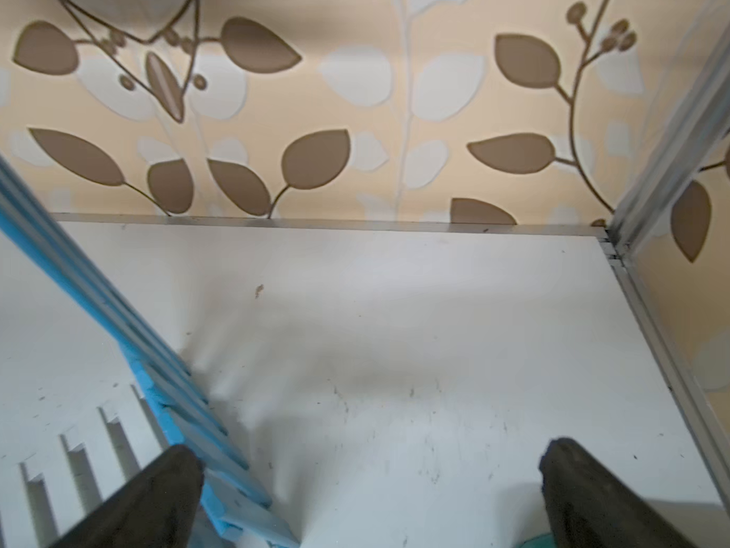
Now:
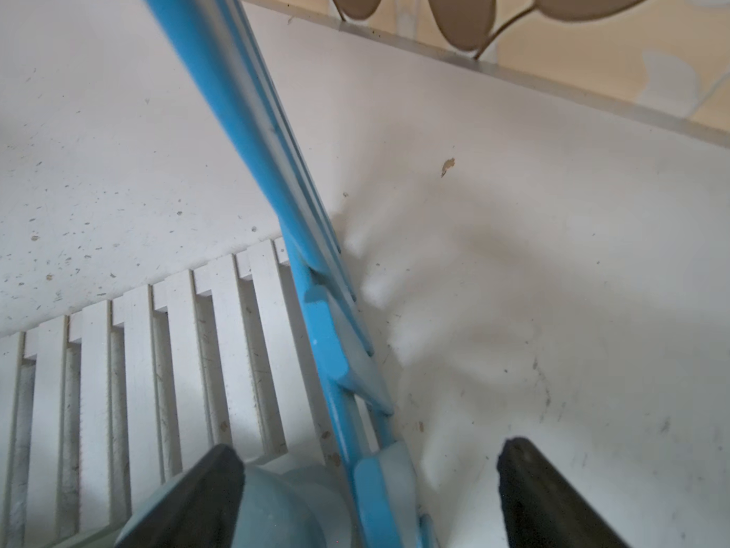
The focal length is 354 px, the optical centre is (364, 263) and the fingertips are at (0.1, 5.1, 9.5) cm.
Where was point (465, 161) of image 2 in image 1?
[270, 284]
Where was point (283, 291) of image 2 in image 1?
[146, 418]
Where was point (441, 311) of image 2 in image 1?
[272, 384]
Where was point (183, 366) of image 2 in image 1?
[66, 518]
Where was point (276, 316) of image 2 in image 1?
[144, 439]
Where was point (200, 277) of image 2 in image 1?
[71, 437]
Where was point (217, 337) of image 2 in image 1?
[95, 479]
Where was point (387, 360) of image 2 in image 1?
[238, 433]
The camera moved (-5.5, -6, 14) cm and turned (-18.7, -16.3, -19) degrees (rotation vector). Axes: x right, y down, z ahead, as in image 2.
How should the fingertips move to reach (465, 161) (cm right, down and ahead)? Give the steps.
Match in image 1: (270, 284)
Lens distortion: small
With the camera's turn undone = (270, 284) rotated by (18.7, 16.3, 19) degrees = (388, 153)
Disparity in x = 388 - 465 = -77 px
Pixels from centre = 388 - 364 = 24 px
Depth = (focal length * move right - pixels from centre * move ahead) / disparity = (354 * (-5.5) - 24 * 14) / (-77) = (-1947 - 336) / (-77) = -2283 / (-77) = 29.6 cm
Right of the camera: about 8.4 cm
Down from the camera: about -7.9 cm
From the fingertips = (right, down, depth) - fingertips = (8.4, -7.9, 29.6) - (0.1, 5.1, 9.5) = (8.3, -13.0, 20.1) cm
Would the fingertips close on that exact spot? no
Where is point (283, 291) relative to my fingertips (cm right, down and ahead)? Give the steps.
Match in image 1: (146, 418)
Lens distortion: small, but non-square pixels can throw off triangulation
Estimated depth: about 26.1 cm
Right of the camera: about -6.0 cm
Down from the camera: about 1.9 cm
From the fingertips = (right, down, depth) - fingertips = (-6.0, 1.9, 26.1) - (0.1, 5.1, 9.5) = (-6.1, -3.2, 16.6) cm
Would the fingertips close on that exact spot? no
